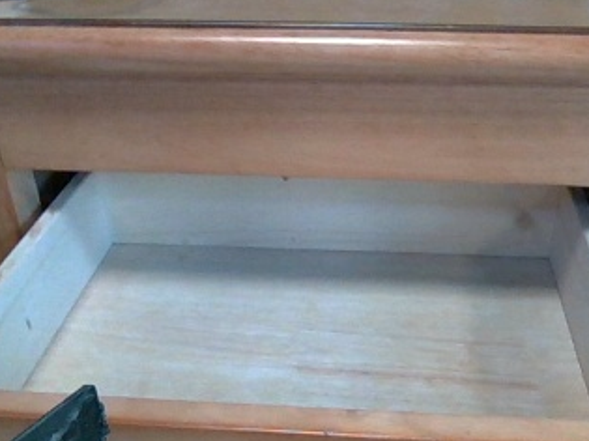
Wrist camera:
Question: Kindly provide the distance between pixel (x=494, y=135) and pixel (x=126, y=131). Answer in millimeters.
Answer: approx 209 millimeters

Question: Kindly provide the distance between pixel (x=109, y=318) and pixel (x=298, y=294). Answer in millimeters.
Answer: approx 127 millimeters

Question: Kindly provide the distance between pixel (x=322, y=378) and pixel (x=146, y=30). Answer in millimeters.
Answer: approx 220 millimeters

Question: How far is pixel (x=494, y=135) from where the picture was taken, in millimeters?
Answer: Around 407 millimeters.

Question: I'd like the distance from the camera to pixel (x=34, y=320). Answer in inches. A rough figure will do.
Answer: Roughly 18 inches.

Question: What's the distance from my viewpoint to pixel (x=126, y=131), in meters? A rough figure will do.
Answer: Around 0.44 meters.

